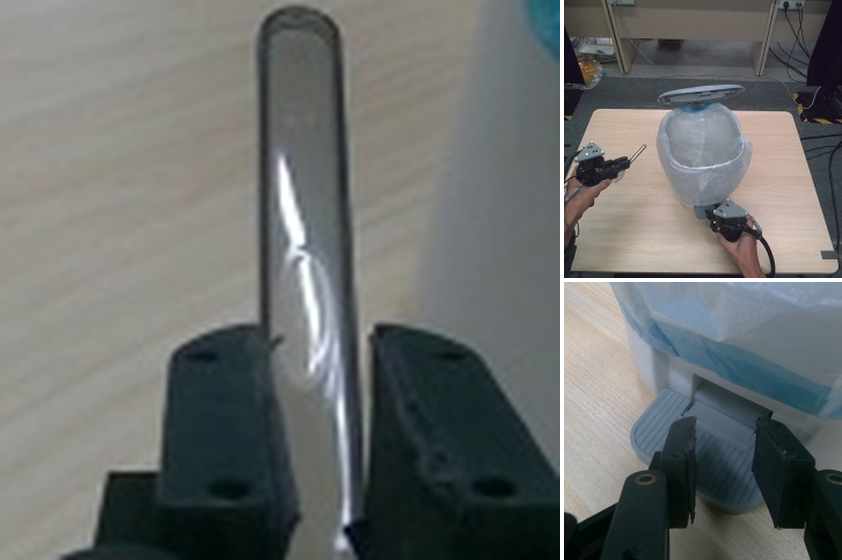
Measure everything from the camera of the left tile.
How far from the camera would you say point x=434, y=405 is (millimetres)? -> 92 millimetres
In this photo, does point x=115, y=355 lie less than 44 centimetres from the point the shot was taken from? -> Yes
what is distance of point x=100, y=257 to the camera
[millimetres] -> 315 millimetres
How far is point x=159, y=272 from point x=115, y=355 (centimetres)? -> 3.5 centimetres
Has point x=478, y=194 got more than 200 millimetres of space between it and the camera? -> Yes
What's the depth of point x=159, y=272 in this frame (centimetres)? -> 31.4 centimetres
